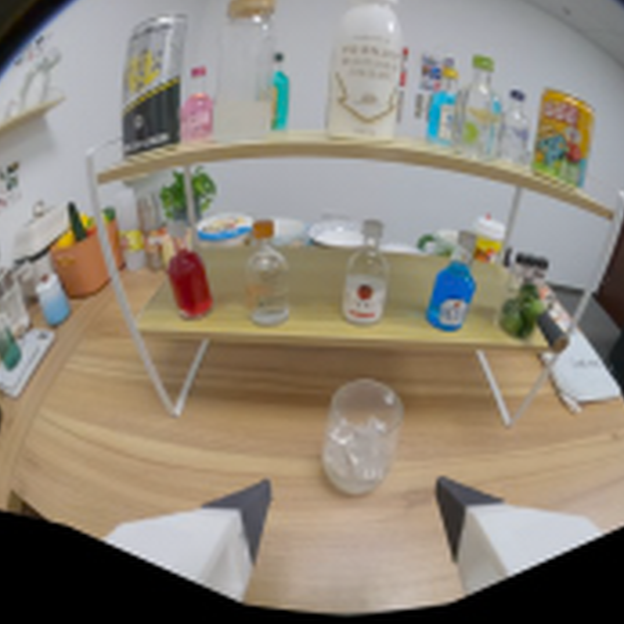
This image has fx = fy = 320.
Measured from the camera, the shelf at (330, 330) is 30 cm away.
The estimated depth of the surface at (113, 445) from the camera is 35 cm.
The extra depth of the surface at (539, 362) over the wooden worktop at (160, 441) is 11 cm.
The z-distance from the camera to the surface at (322, 423) is 39 cm.
Between the surface at (412, 524) and the surface at (604, 376), the greater distance from the camera belongs to the surface at (604, 376).
